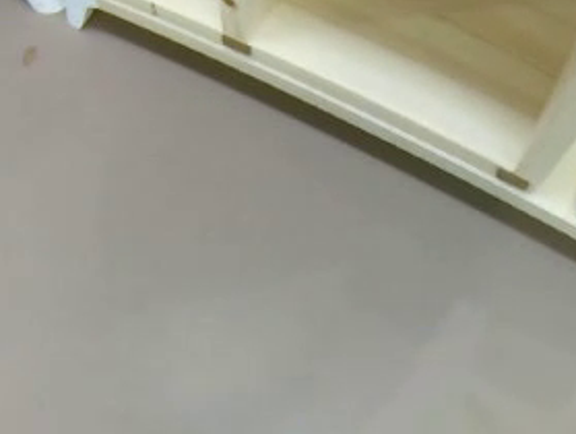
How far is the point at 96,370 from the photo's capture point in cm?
45.7

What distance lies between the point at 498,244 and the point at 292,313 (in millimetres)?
145

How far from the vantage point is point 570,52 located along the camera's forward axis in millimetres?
456

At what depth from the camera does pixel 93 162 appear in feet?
1.672

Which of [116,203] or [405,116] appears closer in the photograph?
[405,116]

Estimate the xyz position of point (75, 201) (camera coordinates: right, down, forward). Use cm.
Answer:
(-14.6, -1.3, 49.9)

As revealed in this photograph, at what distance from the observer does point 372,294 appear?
473mm

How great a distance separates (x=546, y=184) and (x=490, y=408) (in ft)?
0.475

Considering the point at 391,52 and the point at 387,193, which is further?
the point at 387,193

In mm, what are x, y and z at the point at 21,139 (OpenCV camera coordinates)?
(-193, -59, 517)

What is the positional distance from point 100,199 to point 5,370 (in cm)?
12.9

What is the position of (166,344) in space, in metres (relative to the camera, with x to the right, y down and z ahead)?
(-0.078, 0.078, 0.463)

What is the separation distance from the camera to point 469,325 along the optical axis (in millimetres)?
465

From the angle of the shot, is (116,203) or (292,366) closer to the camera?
(292,366)

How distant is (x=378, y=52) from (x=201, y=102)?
136 mm

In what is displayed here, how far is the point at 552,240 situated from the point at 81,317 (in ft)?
1.041

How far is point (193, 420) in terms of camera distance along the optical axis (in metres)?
0.445

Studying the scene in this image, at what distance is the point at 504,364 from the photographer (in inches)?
17.95

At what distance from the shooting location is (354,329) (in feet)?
1.526

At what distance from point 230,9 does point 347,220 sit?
157mm

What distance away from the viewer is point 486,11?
470mm
